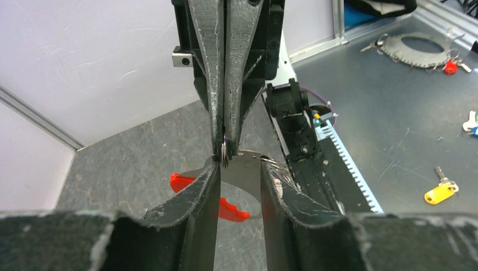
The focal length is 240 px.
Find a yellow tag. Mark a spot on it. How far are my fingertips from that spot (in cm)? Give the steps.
Where the fingertips would meet: at (239, 166), depth ≈ 14.9 cm
Yellow tag: at (443, 191), depth ≈ 41.6 cm
Forward = object depth − fingertip depth = 41.6 − 14.9 = 26.7 cm
Right of the fingertips ≈ 34.8 cm
Down from the fingertips ≈ 7.7 cm
Total distance = √(forward² + right² + down²) = √(26.7² + 34.8² + 7.7²) = 44.5 cm
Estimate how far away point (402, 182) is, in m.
0.45
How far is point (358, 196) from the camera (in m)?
0.46
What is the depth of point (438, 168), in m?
0.45
